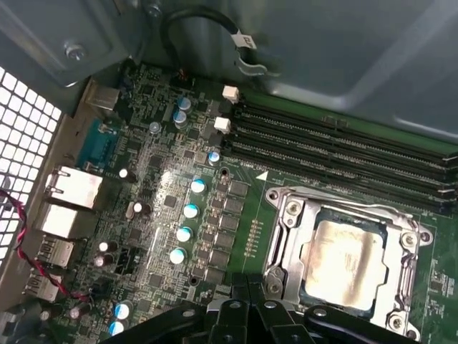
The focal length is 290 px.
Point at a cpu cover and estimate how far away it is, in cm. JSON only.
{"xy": [290, 239], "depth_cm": 16.2}
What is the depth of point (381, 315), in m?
0.154
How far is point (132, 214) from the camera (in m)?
0.167
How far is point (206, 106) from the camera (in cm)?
18.2
